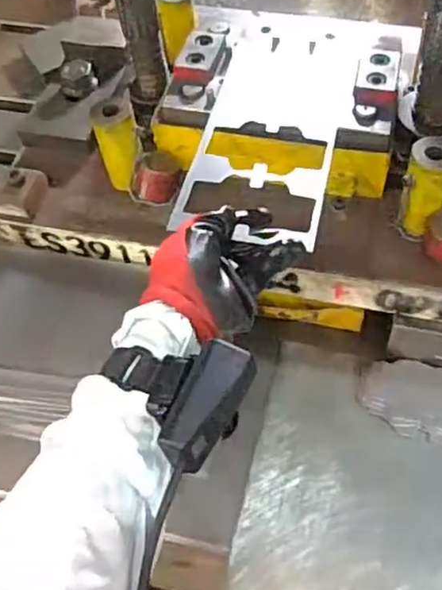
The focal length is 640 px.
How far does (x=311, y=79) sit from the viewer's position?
601 mm

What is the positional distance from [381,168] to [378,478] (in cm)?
28.8

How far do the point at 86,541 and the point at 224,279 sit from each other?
0.647 ft

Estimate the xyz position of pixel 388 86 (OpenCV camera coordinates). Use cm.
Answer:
(16.0, -20.0, 57.8)

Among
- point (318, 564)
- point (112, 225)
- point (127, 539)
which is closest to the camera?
point (127, 539)

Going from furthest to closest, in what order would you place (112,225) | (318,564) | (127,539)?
(112,225)
(318,564)
(127,539)

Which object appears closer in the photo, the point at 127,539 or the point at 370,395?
the point at 127,539

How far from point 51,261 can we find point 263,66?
29.5 cm

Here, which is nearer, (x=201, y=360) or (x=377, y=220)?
(x=201, y=360)

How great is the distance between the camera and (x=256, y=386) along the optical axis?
0.68 meters

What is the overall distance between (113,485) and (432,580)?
35.1cm

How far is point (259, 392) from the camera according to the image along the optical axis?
680 millimetres

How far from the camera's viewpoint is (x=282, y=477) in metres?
0.63

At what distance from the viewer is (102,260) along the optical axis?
0.69 m

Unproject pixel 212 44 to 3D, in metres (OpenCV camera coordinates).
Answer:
(-0.010, -0.258, 0.624)

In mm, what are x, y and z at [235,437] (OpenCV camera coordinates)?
(16, 137, 667)

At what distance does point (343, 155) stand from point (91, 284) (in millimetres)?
296

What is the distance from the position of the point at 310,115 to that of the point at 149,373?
0.31m

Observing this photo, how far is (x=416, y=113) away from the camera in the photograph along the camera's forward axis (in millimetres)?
610

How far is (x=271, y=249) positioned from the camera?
0.49m

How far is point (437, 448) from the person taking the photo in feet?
2.04

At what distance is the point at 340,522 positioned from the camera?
609 mm
